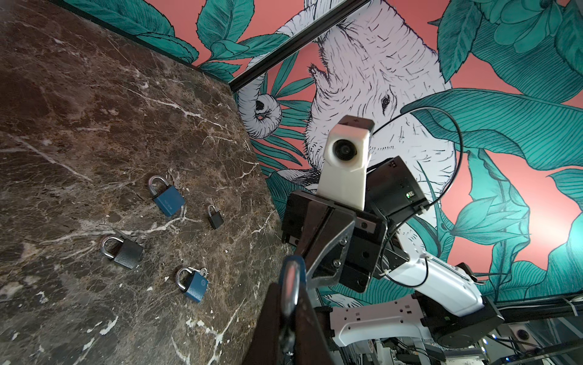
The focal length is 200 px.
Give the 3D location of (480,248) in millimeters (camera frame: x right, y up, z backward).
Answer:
(607, -210, -635)

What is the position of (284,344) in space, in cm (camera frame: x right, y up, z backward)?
(0.0, -5.4, -7.1)

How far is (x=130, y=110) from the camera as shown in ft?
1.241

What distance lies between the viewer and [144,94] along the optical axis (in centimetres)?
41.7

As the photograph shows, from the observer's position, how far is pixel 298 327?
0.069 meters

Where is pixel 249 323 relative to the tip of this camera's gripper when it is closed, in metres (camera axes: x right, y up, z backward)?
(-0.079, -0.259, -0.365)

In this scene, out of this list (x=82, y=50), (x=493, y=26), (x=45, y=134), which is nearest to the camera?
(x=45, y=134)

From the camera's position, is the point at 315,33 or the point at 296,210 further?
the point at 315,33

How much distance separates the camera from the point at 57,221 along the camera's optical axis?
0.245 meters

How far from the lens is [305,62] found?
29.40 inches

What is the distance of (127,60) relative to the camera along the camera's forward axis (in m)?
0.410

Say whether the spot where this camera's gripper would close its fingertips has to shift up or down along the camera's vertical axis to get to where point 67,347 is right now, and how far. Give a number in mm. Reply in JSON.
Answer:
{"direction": "down", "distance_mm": 122}

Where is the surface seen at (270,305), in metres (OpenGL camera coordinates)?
(-0.006, -0.046, -0.077)

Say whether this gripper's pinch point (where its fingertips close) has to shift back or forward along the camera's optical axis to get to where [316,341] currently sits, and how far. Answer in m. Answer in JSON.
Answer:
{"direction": "back", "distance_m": 0.033}

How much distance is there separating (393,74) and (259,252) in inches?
26.17

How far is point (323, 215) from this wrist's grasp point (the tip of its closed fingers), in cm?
10.1

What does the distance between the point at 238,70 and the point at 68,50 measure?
527mm

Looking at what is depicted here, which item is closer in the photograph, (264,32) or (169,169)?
(169,169)

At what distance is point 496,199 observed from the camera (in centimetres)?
60.3

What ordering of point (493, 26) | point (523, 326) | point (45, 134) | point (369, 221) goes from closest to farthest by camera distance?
point (369, 221) → point (45, 134) → point (493, 26) → point (523, 326)

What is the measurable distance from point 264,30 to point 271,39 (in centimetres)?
5.8

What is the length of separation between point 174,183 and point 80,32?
279 millimetres

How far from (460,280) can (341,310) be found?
25.0 cm

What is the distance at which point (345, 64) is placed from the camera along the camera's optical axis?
2.305 feet

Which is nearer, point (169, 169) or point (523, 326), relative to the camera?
point (169, 169)

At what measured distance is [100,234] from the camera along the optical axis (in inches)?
10.96

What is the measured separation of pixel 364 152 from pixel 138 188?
0.359 m
